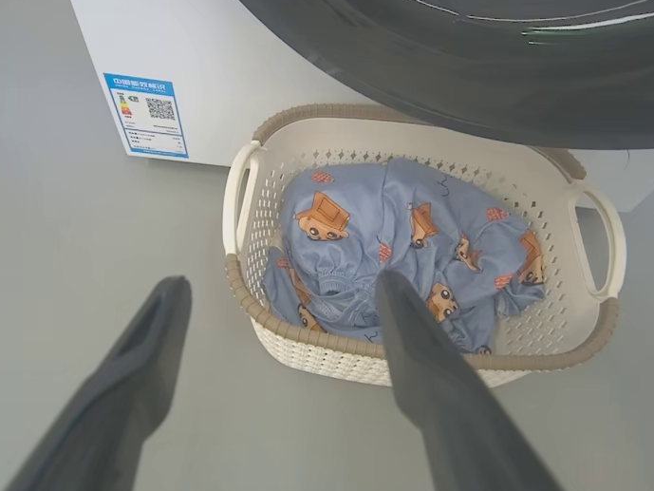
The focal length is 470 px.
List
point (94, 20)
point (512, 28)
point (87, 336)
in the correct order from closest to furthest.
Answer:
1. point (512, 28)
2. point (94, 20)
3. point (87, 336)

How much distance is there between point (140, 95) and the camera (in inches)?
16.77

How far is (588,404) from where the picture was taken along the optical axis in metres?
0.45

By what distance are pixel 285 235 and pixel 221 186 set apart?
13.9 centimetres

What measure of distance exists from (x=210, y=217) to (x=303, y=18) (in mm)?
259

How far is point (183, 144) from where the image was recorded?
486 mm

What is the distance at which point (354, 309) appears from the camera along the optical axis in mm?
391

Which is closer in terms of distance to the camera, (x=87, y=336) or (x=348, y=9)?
(x=348, y=9)

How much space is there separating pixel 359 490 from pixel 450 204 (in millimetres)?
252

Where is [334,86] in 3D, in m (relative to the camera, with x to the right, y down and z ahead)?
(0.005, -0.138, 0.403)

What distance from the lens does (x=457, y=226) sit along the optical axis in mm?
429

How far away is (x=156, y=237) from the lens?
481mm

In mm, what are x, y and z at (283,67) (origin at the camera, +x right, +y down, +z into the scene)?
(-38, -150, 386)

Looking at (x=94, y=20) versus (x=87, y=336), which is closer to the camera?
(x=94, y=20)

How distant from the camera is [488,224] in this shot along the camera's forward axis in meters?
0.43

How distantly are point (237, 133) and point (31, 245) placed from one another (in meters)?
0.24

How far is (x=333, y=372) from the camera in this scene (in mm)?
394
